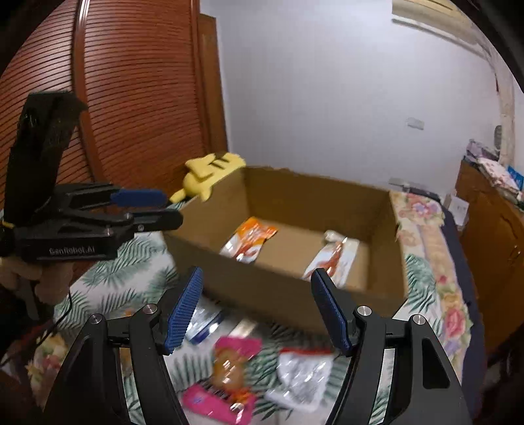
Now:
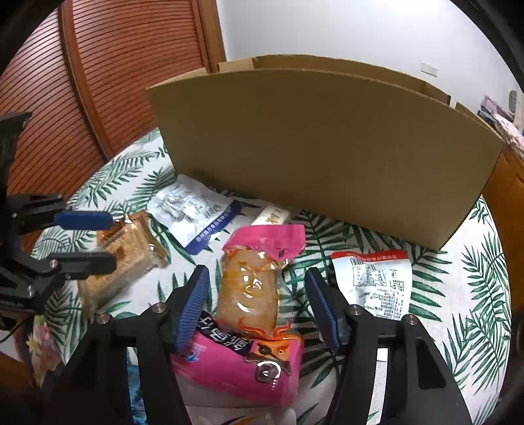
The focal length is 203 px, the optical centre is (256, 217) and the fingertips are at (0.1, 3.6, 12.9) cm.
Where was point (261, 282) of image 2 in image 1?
[235, 367]
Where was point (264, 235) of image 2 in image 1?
[237, 342]
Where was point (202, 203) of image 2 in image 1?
[201, 308]
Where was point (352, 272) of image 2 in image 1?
[289, 363]
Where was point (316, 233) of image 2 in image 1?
[273, 336]
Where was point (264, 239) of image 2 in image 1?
[237, 344]
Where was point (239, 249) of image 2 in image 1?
[223, 349]
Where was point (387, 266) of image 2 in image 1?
[315, 360]
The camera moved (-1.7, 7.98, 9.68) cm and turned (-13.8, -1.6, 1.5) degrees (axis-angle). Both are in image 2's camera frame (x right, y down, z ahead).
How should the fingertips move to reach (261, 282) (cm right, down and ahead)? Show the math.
Same point in image 1: (235, 367)
Lens distortion: too large to triangulate
Estimated depth ≈ 11.2 cm
Right of the camera = (x − centre x) × depth ÷ focal length = (261 − 256) × 11.2 ÷ 203 = 0.3 cm
Down from the camera = (y − centre y) × depth ÷ focal length = (282 − 217) × 11.2 ÷ 203 = 3.6 cm
From the fingertips = (right, down, depth) − fingertips = (0.3, 3.6, 11.2) − (0.1, 3.6, 12.9) = (0.2, 0.0, -1.7) cm
Between the fingers? yes
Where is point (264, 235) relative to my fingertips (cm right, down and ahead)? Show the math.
Same point in image 1: (237, 342)
Lens distortion: too large to triangulate
Estimated depth ≈ 13.6 cm
Right of the camera = (x − centre x) × depth ÷ focal length = (264 − 256) × 13.6 ÷ 203 = 0.5 cm
Down from the camera = (y − centre y) × depth ÷ focal length = (235 − 217) × 13.6 ÷ 203 = 1.2 cm
From the fingertips = (right, down, depth) − fingertips = (0.5, 1.2, 13.6) − (0.1, 3.6, 12.9) = (0.4, -2.4, 0.7) cm
Between the fingers? no
